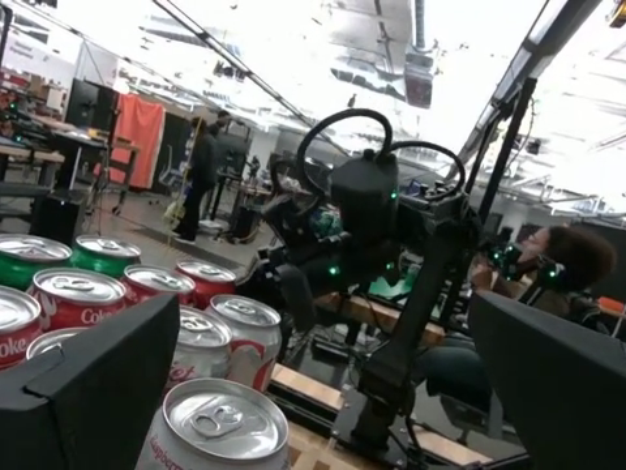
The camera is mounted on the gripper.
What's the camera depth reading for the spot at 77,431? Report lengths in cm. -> 6.2 centimeters
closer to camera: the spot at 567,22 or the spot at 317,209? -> the spot at 317,209
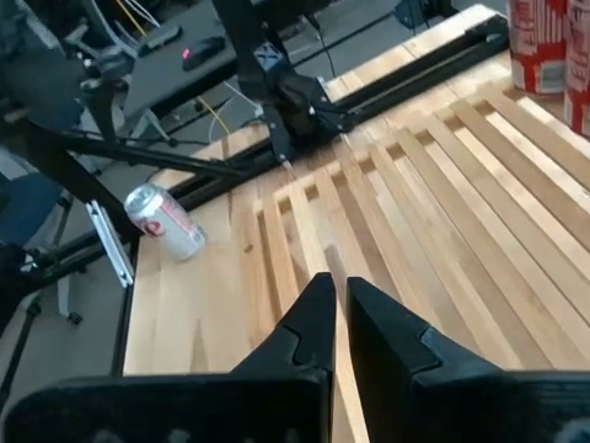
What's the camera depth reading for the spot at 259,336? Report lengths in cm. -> 27.9 centimeters
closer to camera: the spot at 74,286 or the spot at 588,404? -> the spot at 588,404
